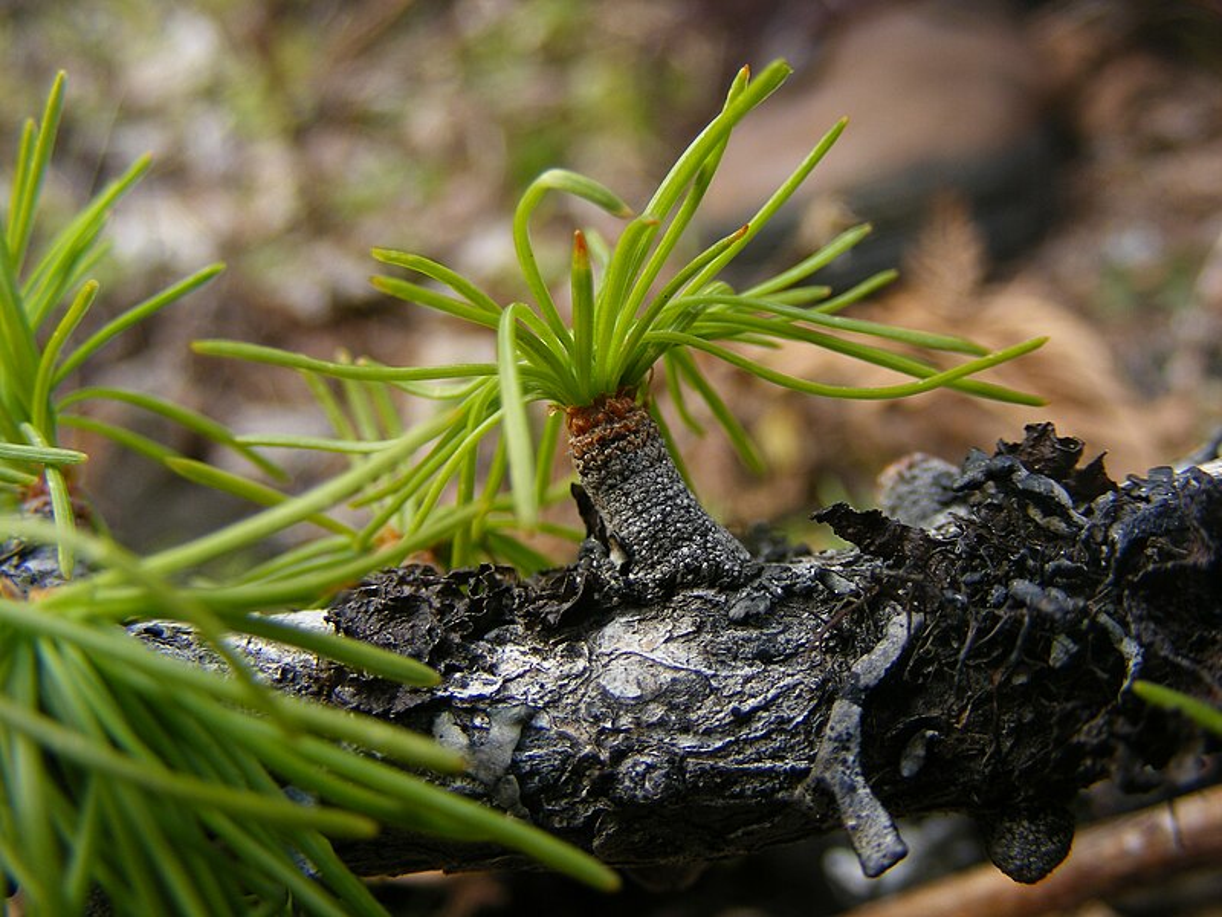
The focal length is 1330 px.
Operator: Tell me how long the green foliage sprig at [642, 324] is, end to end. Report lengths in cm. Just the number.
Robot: 5.0
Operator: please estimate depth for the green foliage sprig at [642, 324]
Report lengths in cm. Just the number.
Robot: 8.0
